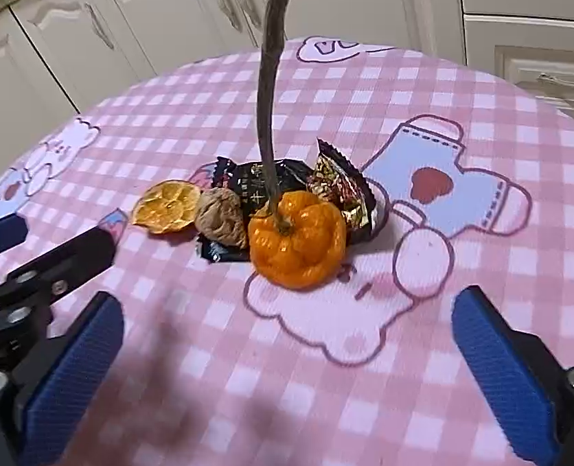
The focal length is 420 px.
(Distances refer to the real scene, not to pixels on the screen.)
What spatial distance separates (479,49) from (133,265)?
63.6 centimetres

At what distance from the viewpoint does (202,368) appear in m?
0.173

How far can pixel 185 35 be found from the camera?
0.826 meters

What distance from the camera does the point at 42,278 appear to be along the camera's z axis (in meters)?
0.135

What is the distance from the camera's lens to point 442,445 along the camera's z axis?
12.7cm

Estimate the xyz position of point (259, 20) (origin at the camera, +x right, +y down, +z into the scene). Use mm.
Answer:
(-53, -397, 726)

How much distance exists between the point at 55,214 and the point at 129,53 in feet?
2.724

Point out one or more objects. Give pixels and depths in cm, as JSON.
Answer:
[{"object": "pumpkin", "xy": [296, 246], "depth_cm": 17.2}]

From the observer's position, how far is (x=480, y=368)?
97mm

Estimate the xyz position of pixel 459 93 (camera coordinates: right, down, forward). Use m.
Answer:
(0.099, -0.077, 0.218)

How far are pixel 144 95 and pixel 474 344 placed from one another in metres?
0.319

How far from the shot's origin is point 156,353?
0.184m

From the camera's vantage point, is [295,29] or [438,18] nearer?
[438,18]

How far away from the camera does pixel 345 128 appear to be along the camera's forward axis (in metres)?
0.230

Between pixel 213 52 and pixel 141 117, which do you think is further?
pixel 213 52

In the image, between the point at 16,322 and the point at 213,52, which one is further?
the point at 213,52

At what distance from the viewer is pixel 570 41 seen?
1.661 feet

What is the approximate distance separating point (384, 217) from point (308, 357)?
7.1 centimetres
